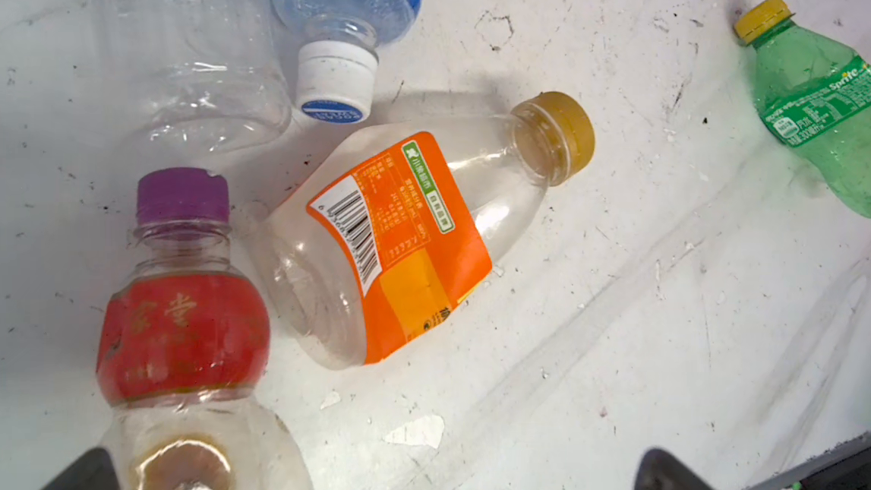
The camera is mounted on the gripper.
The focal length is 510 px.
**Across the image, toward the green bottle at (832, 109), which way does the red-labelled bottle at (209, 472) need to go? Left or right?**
Right.

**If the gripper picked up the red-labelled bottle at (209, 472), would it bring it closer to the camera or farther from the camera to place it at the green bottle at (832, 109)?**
Farther.

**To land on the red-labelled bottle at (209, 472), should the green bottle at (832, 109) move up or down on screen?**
Down.

